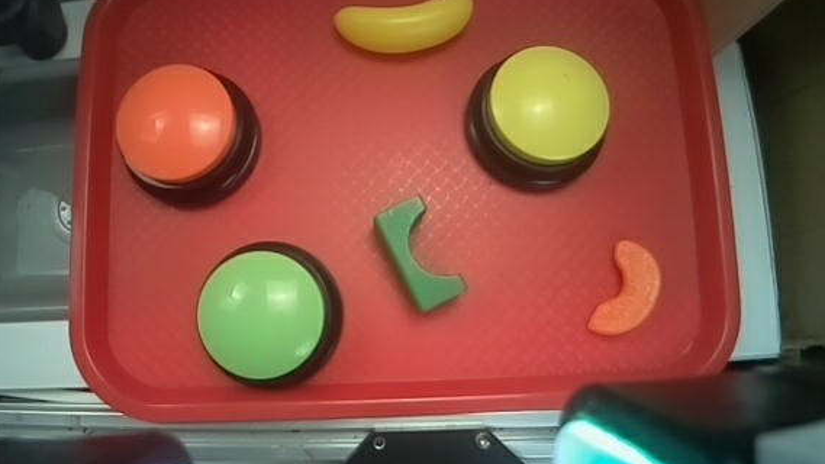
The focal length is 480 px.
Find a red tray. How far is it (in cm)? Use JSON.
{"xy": [380, 371], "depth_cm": 29.0}
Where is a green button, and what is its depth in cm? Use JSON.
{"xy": [264, 315], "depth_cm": 25.0}
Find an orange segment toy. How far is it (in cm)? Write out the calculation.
Location: (628, 290)
Opposite edges: (614, 335), (644, 249)
Size in the image = √((644 − 614)² + (335 − 249)²) = 91 px
Physical size ≈ 5.7 cm
Depth = focal length × physical size / size in the image = 480 × 5.7 / 91 = 30.1 cm
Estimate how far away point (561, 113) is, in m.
0.27
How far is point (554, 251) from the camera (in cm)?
29.6
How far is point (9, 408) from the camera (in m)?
0.30
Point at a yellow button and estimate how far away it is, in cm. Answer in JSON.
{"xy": [547, 106], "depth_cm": 27.1}
